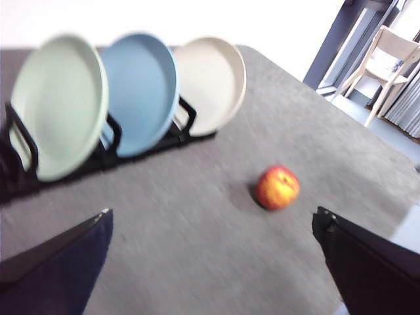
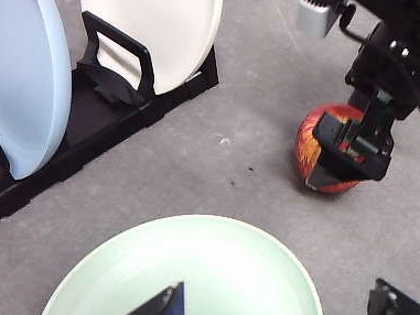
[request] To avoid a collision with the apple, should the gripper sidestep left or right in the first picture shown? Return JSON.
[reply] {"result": "left"}
